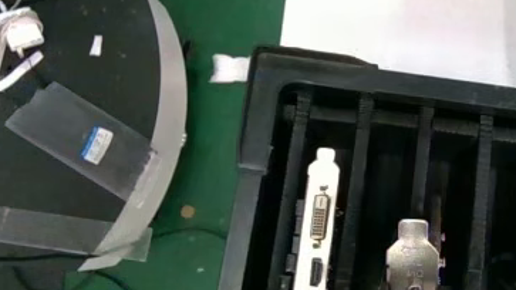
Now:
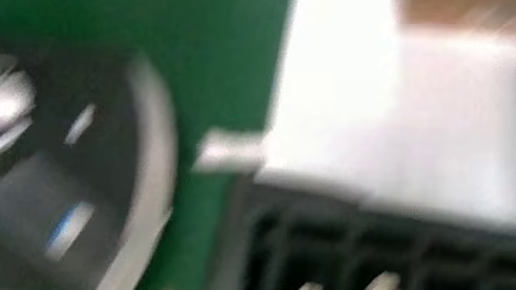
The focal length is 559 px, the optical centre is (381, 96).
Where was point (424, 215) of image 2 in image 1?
[430, 82]
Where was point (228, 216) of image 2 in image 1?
[252, 90]
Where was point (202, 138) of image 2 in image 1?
[210, 64]
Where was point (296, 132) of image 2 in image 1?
[306, 29]
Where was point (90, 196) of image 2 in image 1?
[110, 118]
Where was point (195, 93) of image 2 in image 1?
[200, 17]
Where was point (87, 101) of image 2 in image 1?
[98, 26]
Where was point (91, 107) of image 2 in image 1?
[101, 33]
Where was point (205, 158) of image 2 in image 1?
[215, 80]
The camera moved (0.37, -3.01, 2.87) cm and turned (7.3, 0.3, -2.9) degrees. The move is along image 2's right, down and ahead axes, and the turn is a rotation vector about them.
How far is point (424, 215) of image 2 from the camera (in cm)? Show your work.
In image 1: (430, 82)
Lens distortion: small
Corrected for the turn = (430, 82) rotated by (-7.3, -0.3, 2.9) degrees = (426, 156)
Parallax in y = 156 - 215 = -59 px
Pixels from centre = 156 - 96 = 60 px
Depth = (focal length * move down - pixels from centre * move ahead) / parallax = (559 * (-3.01) - 60 * 2.87) / (-59) = (-1682.59 - 172.2) / (-59) = -1854.79 / (-59) = 31.4 cm
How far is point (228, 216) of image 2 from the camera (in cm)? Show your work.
In image 1: (252, 90)
Lens distortion: small
Corrected for the turn = (252, 90) rotated by (-7.3, -0.3, 2.9) degrees = (247, 155)
Parallax in y = 155 - 216 = -61 px
Pixels from centre = 155 - 96 = 59 px
Depth = (focal length * move down - pixels from centre * move ahead) / parallax = (559 * (-3.01) - 59 * 2.87) / (-61) = (-1682.59 - 169.33) / (-61) = -1851.92 / (-61) = 30.4 cm
